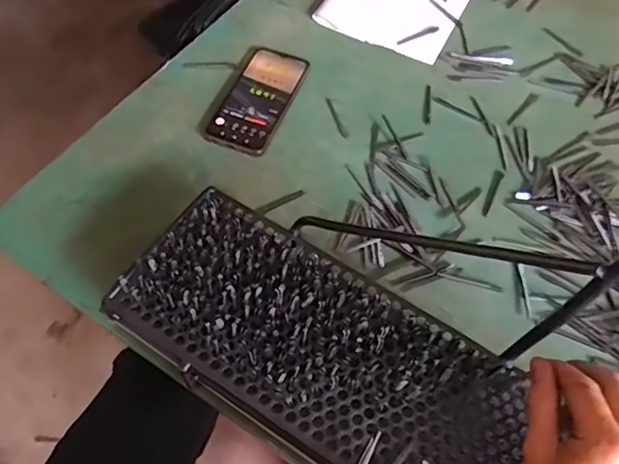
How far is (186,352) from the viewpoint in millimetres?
409

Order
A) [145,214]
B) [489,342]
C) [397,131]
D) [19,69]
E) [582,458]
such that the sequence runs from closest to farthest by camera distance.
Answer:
1. [582,458]
2. [489,342]
3. [145,214]
4. [397,131]
5. [19,69]

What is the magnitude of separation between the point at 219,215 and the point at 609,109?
0.514 metres

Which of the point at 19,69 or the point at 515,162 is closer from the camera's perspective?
the point at 515,162

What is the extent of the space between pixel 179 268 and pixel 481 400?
0.317 m

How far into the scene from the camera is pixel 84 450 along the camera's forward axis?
1.663ft

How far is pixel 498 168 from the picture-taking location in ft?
1.971

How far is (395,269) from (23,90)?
1392mm

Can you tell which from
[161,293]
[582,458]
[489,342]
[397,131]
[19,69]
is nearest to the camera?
[582,458]

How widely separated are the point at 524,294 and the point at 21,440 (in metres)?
0.988

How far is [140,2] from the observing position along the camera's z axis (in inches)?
59.51

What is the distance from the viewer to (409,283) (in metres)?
0.522

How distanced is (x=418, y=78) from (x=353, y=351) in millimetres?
410

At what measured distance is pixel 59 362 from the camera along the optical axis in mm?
1092

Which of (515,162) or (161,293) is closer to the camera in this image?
(161,293)

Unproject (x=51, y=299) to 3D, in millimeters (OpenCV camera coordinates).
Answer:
(-559, 146, 1135)

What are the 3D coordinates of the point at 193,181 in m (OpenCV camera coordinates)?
(-0.128, -0.056, 0.581)

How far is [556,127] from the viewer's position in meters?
0.639

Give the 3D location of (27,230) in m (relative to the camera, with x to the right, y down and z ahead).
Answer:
(-0.289, -0.001, 0.537)

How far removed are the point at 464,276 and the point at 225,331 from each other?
0.252m

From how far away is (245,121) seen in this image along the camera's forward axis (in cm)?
61.3

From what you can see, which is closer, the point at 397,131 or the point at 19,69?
the point at 397,131

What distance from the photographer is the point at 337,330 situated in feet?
1.345
